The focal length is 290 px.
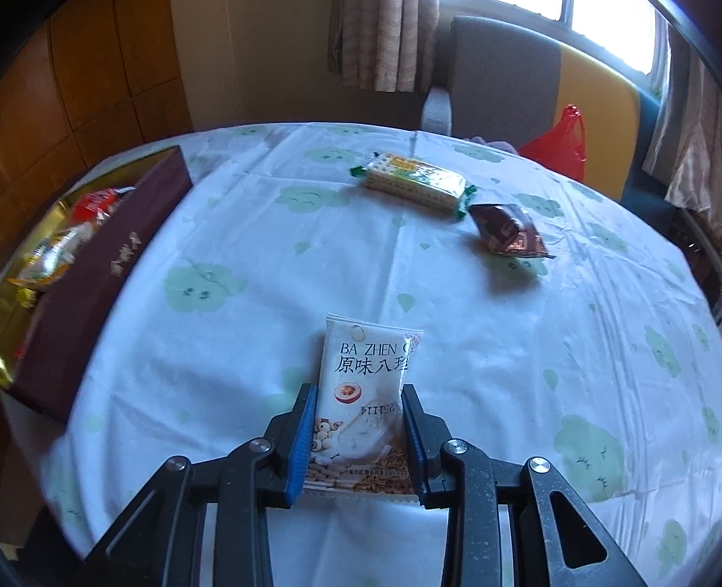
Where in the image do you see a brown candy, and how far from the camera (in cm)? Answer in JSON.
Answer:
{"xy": [508, 230], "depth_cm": 18.6}

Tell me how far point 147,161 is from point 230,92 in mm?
1433

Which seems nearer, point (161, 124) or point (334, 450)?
point (334, 450)

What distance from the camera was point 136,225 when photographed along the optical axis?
0.577 ft

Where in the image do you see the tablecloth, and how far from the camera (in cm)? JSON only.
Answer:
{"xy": [275, 253], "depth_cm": 19.6}

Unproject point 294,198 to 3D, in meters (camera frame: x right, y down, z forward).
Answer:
(-0.060, -0.088, 0.244)

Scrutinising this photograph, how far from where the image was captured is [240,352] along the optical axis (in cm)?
14.2

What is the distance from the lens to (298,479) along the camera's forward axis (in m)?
0.071

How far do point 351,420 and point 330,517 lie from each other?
45 millimetres

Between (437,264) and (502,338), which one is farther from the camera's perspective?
(437,264)

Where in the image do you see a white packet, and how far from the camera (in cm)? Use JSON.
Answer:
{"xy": [365, 400], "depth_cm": 10.9}

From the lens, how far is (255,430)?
0.115 metres

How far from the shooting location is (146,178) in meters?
0.178

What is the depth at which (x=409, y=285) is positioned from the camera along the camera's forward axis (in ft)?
0.584

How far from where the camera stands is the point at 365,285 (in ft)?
0.581

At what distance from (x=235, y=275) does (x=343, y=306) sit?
0.079 meters

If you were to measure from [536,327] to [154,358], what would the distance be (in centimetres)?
24.1

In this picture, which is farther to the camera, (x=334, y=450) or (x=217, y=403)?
(x=217, y=403)

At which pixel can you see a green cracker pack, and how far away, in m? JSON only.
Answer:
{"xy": [416, 181], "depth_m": 0.233}

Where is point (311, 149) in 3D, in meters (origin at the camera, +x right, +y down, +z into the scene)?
(-0.060, -0.180, 0.318)

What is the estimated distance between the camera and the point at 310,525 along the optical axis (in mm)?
88
